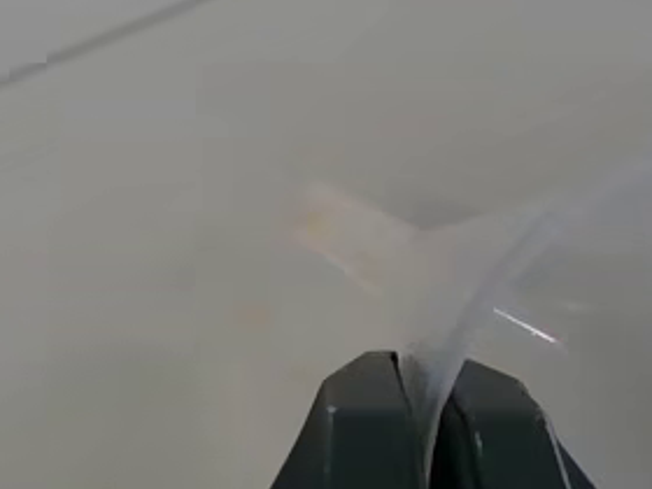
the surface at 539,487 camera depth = 6.6 cm
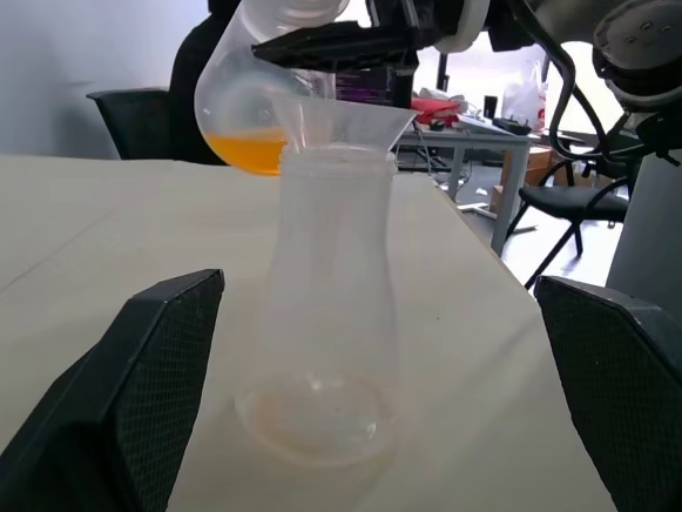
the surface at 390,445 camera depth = 22.3 cm
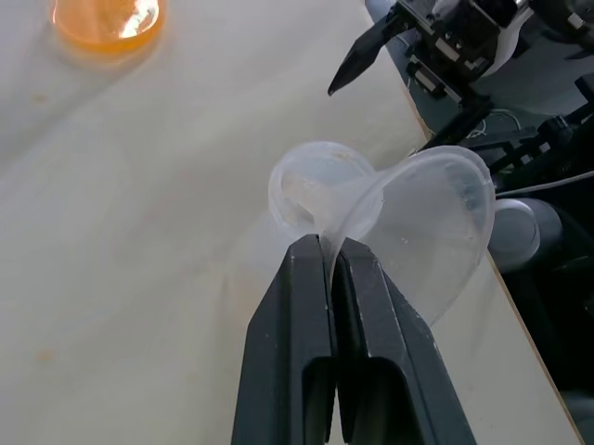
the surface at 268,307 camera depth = 6.7 cm
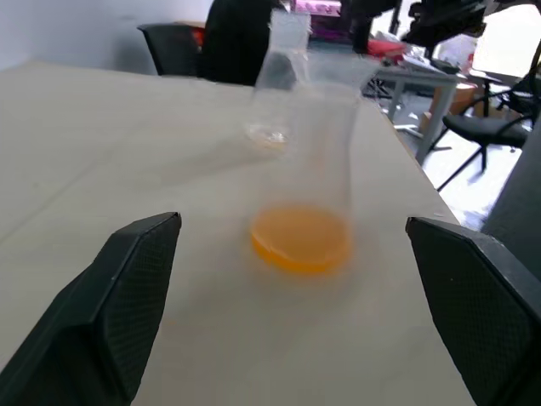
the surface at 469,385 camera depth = 7.0 cm
